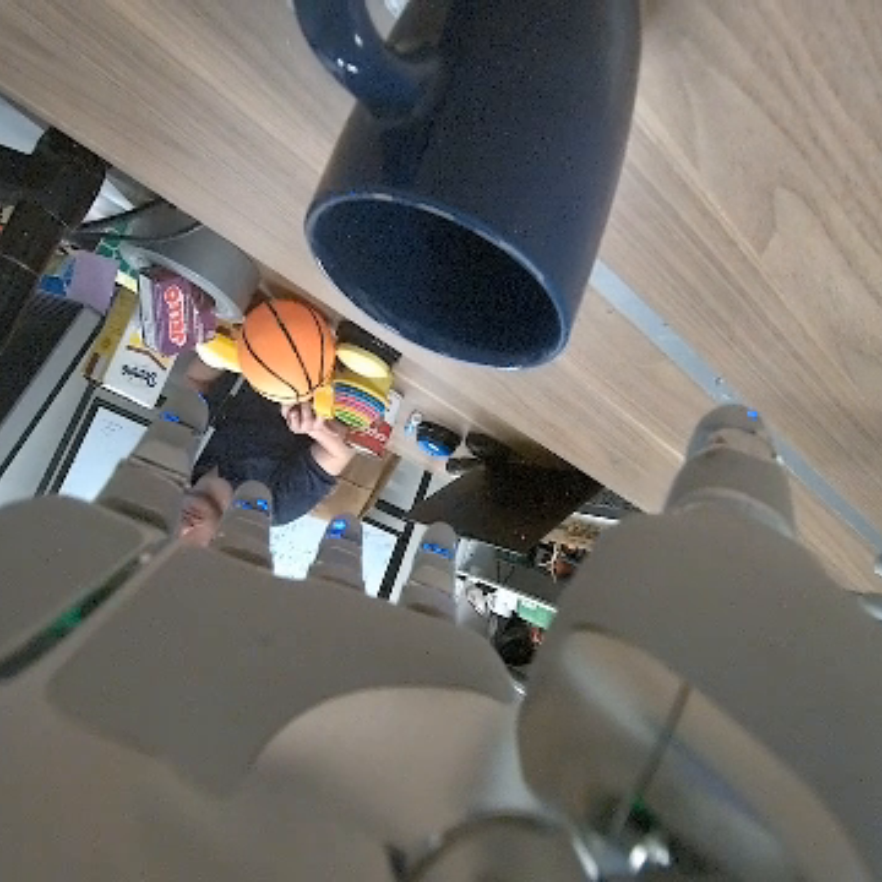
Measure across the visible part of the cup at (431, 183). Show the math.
Physical span ~ 8.0 cm
Edges: (322, 183), (616, 183)
Span in pixels = 616 - 322 = 294 px
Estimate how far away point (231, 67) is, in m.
0.262
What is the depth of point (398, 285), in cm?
19.5
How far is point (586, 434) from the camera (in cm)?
55.7
